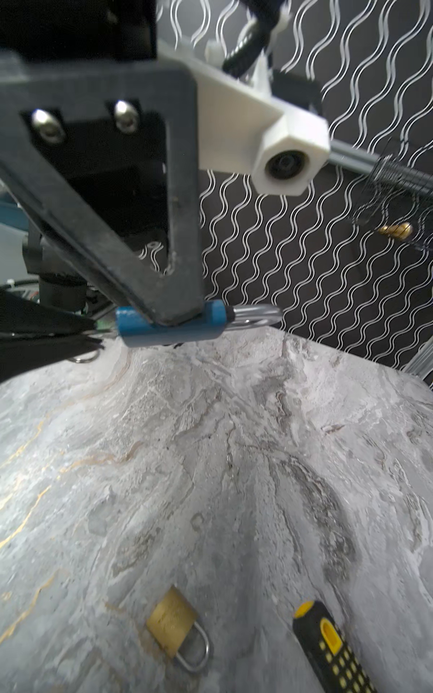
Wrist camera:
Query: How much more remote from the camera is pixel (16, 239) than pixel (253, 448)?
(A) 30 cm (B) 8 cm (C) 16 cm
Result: (A) 30 cm
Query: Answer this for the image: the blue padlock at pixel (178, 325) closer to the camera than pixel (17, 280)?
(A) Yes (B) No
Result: (A) Yes
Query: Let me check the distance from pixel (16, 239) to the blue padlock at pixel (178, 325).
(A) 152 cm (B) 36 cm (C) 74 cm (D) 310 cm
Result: (C) 74 cm
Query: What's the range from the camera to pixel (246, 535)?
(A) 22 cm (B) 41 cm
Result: (A) 22 cm
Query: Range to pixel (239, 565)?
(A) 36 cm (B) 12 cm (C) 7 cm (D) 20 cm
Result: (D) 20 cm
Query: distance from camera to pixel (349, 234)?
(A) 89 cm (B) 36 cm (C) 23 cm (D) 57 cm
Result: (D) 57 cm
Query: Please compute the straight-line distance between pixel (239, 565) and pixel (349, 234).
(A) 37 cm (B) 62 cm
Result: (B) 62 cm
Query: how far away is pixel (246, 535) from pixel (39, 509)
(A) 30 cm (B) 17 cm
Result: (B) 17 cm
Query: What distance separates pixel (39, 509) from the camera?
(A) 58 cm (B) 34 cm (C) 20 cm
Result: (C) 20 cm
